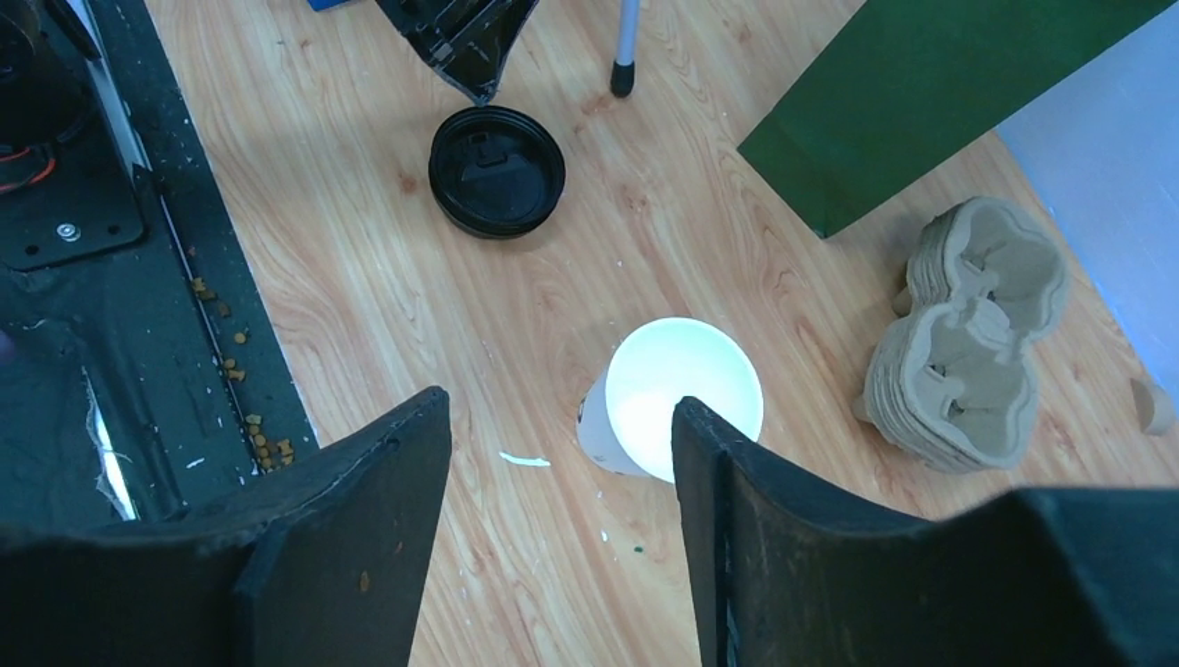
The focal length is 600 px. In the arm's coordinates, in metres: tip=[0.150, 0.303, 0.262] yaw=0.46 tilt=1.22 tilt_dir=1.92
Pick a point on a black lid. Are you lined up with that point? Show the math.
Black lid: pixel (497, 163)
Spot straight below the gripper: (465, 482)
Gap right in the picture ≈ 0.007 m
Gap up in the picture ≈ 0.217 m
Picture right, in the arm's axes = (cos(yaw), sin(yaw)) = (cos(0.46), sin(0.46)) = (0.896, 0.444)
Picture up, in the arm's axes = (-sin(yaw), cos(yaw)) = (-0.444, 0.896)
Move = gap right * picture right + gap up * picture up = 0.007 * (0.896, 0.444) + 0.217 * (-0.444, 0.896) = (-0.090, 0.198) m
Goal = tip + move = (0.150, 0.303) + (-0.090, 0.198) = (0.060, 0.501) m
Length of the move = sqrt((-0.090)^2 + 0.198^2) = 0.217 m
Lined up (within 0.02 m)? 0.217 >= 0.02, so no
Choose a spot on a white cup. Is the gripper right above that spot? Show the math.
White cup: pixel (677, 360)
Spot straight below the gripper: (465, 482)
Gap right in the picture ≈ 0.097 m
Gap up in the picture ≈ 0.056 m
Picture right, in the arm's axes = (cos(yaw), sin(yaw)) = (cos(0.46), sin(0.46)) = (0.896, 0.444)
Picture up, in the arm's axes = (-sin(yaw), cos(yaw)) = (-0.444, 0.896)
Move = gap right * picture right + gap up * picture up = 0.097 * (0.896, 0.444) + 0.056 * (-0.444, 0.896) = (0.062, 0.093) m
Goal = tip + move = (0.150, 0.303) + (0.062, 0.093) = (0.212, 0.396) m
Length of the move = sqrt(0.062^2 + 0.093^2) = 0.112 m
Lined up (within 0.02 m)? 0.112 >= 0.02, so no
